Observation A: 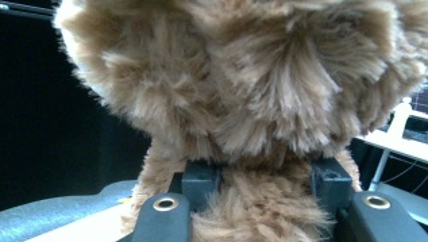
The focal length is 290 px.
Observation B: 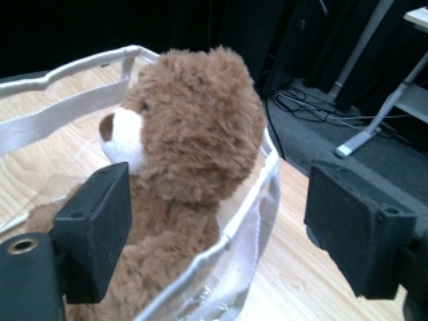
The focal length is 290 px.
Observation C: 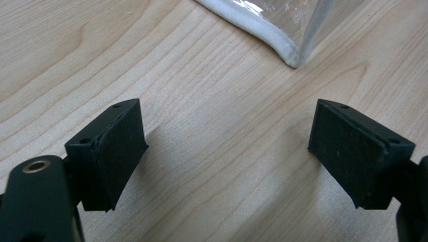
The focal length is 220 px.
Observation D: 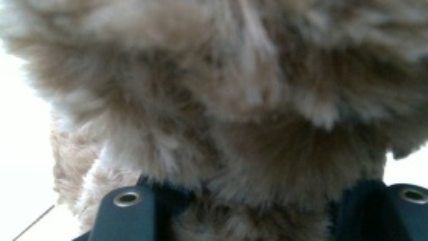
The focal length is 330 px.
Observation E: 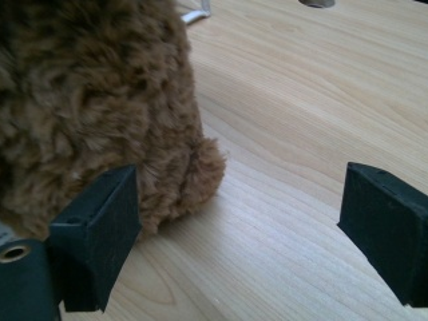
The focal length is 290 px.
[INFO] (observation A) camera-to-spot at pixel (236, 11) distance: 0.2 ft
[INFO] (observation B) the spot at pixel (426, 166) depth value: 5.9 ft
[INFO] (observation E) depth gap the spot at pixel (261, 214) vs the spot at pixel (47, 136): 0.3 ft
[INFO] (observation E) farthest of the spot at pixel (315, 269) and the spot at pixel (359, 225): the spot at pixel (315, 269)
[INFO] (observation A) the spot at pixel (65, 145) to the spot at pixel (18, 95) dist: 1.0 ft
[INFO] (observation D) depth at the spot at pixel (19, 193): 0.8 ft
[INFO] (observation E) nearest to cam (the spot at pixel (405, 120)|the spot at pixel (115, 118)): the spot at pixel (115, 118)
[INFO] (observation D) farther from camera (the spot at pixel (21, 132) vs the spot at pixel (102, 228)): the spot at pixel (21, 132)
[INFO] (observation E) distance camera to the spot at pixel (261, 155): 0.7 ft
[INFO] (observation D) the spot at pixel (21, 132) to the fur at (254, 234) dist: 0.9 ft
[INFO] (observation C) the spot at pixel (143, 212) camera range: 0.3 ft
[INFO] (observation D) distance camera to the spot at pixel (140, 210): 0.2 ft
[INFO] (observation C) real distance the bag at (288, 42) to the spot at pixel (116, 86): 0.3 ft
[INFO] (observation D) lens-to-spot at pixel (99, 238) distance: 0.2 ft
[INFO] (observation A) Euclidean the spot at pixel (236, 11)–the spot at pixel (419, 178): 6.8 ft
